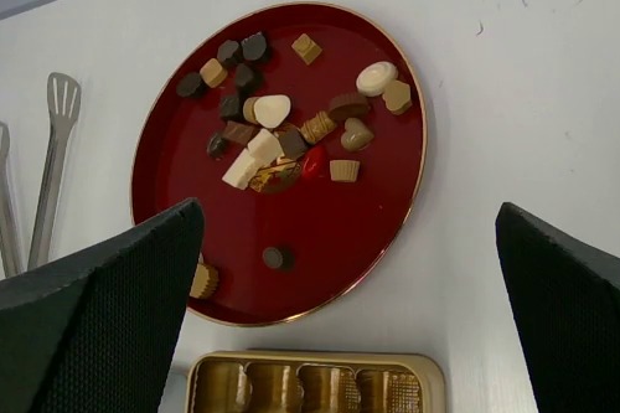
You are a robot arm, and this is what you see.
Robot self-check: advance 0.47 metres in gripper direction; still short of the chocolate at (228, 55)?
[A] Yes
[B] No
[B]
Is the chocolate at (228, 55) on the gripper's right or left side?
[A] left
[B] right
[A]
Sideways distance, fingertips to the red plate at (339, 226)?
Left 0.012 metres
Would the hand remain short of the red plate following a 0.072 metres forward move along its axis?
[A] No
[B] Yes
[B]
